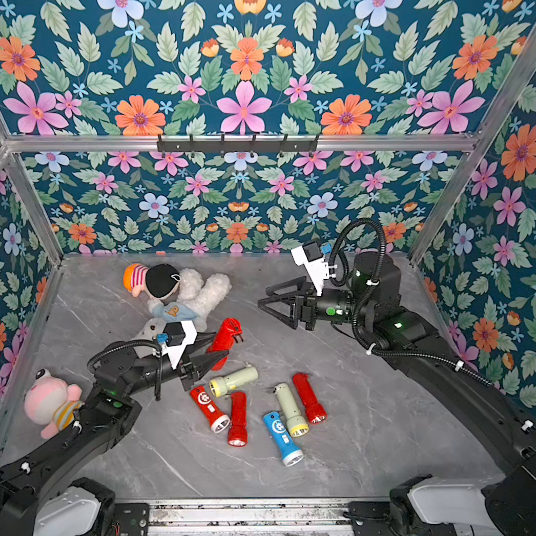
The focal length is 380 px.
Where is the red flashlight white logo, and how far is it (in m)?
(219, 423), 0.844 m
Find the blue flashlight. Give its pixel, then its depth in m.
(292, 456), 0.796 m
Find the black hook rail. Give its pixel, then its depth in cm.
(189, 146), 93.5 cm
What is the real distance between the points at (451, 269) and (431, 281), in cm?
10.8
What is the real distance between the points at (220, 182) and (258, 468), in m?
0.737
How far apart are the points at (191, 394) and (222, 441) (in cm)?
13.0
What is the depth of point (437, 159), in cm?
100.4
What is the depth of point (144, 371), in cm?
65.5
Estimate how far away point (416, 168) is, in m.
1.025
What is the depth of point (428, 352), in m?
0.522
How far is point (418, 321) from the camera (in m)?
0.566
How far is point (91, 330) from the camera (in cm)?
105.1
